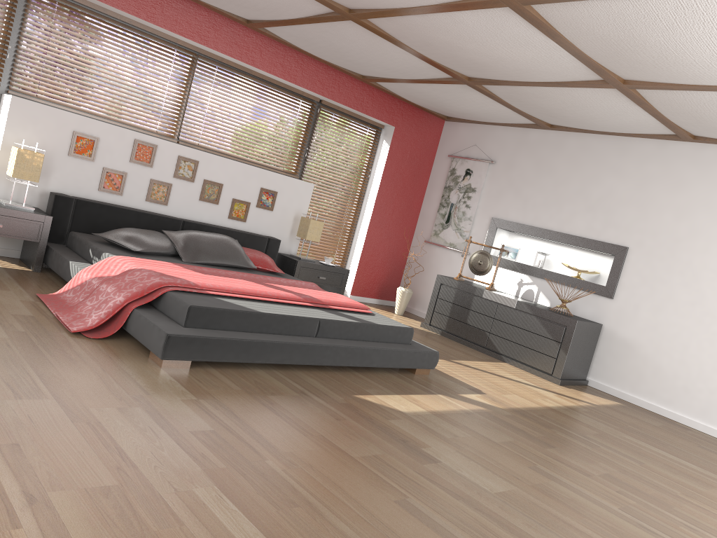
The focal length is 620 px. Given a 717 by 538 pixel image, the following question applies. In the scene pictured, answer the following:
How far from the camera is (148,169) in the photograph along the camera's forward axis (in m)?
5.35

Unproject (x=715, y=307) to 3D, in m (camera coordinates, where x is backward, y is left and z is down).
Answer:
(-5.26, -3.03, 0.33)

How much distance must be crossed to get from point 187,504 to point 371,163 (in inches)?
230

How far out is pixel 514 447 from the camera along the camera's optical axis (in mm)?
3420

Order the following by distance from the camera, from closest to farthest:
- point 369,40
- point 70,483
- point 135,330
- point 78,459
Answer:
point 70,483 → point 78,459 → point 135,330 → point 369,40

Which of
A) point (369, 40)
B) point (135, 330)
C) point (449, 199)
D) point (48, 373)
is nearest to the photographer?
point (48, 373)

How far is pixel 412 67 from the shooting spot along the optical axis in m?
5.35

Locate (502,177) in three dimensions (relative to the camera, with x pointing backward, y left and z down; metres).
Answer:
(-7.01, -1.62, -1.03)

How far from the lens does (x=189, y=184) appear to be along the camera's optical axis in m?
5.63

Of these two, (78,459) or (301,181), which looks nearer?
(78,459)

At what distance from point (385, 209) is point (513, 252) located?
1587 millimetres

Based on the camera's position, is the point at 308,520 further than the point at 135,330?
No

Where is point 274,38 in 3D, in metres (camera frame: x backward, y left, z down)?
(-5.69, 0.77, -2.11)

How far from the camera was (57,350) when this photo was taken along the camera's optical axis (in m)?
3.02

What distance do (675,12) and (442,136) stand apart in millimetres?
4771

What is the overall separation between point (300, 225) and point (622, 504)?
4179 mm

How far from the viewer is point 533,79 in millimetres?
4772

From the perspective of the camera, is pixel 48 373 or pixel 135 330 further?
pixel 135 330

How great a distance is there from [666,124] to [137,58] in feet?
14.6

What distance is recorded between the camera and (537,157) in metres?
6.71

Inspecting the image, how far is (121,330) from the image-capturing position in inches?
143

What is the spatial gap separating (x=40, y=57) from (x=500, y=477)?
4.61m

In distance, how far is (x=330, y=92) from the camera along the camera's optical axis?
652 cm
